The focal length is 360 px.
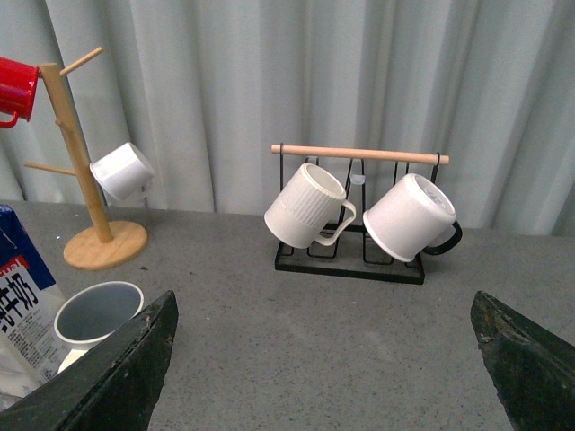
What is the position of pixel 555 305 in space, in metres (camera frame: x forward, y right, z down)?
(0.492, 0.372, 0.119)

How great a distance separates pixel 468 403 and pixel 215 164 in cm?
53.6

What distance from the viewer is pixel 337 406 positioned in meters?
0.365

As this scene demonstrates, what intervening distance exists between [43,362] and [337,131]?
0.506m

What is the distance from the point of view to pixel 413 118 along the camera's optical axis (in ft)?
1.937

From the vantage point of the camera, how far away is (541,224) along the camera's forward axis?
646mm

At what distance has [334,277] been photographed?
542mm

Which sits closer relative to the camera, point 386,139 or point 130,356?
point 130,356

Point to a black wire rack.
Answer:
(350, 256)

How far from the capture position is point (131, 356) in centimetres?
7.4

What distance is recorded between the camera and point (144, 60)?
54.9 centimetres

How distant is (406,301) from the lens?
1.636 ft

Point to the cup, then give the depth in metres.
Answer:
(97, 314), 0.385 metres

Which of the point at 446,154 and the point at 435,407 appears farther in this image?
the point at 446,154

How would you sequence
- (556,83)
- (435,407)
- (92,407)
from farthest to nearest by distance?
(556,83) → (435,407) → (92,407)

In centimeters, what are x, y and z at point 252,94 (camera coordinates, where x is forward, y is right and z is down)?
(57.9, -5.8, -20.3)

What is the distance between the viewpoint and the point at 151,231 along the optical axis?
25.69 inches

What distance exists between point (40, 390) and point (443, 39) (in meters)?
0.601

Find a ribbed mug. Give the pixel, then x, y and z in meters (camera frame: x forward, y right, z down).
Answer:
(307, 209), at (0.475, 0.026, -0.014)

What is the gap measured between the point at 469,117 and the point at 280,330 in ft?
1.540
